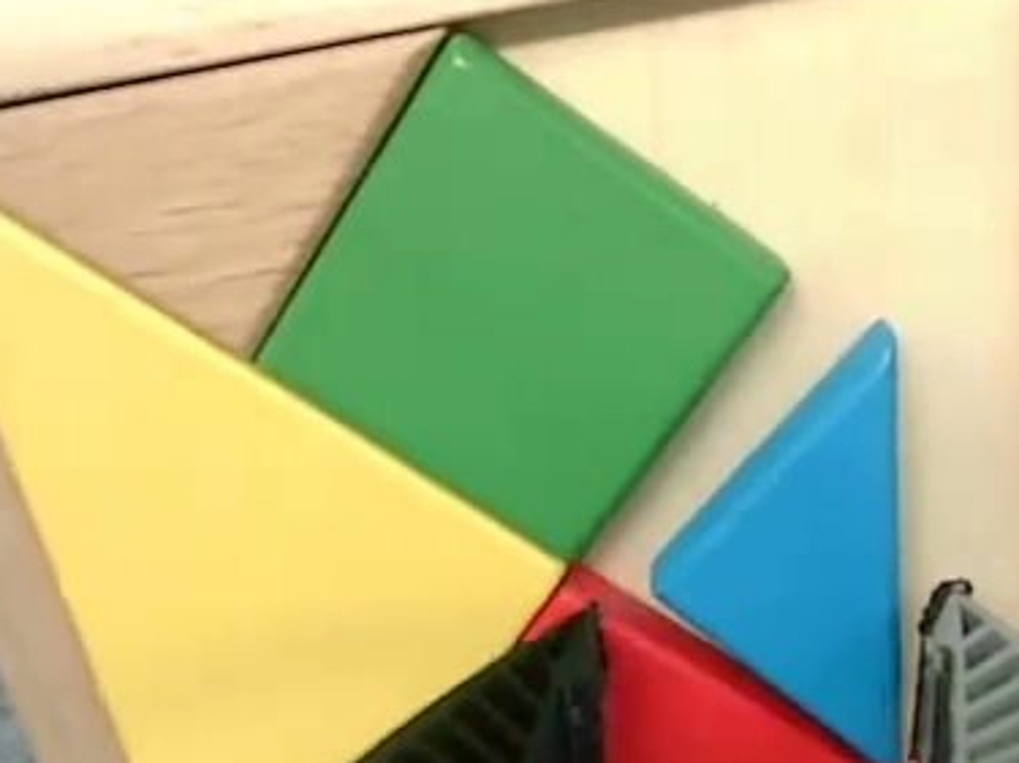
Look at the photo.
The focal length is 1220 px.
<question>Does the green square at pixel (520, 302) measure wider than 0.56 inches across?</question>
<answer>yes</answer>
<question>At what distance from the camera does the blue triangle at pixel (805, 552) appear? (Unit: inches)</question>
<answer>about 4.5 inches</answer>
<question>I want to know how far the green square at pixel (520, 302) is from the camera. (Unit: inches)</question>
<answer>about 4.3 inches</answer>
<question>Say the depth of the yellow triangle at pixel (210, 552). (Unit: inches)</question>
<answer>about 4.7 inches</answer>
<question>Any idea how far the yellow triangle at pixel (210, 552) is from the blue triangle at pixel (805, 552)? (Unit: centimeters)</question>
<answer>about 5.7 centimeters</answer>
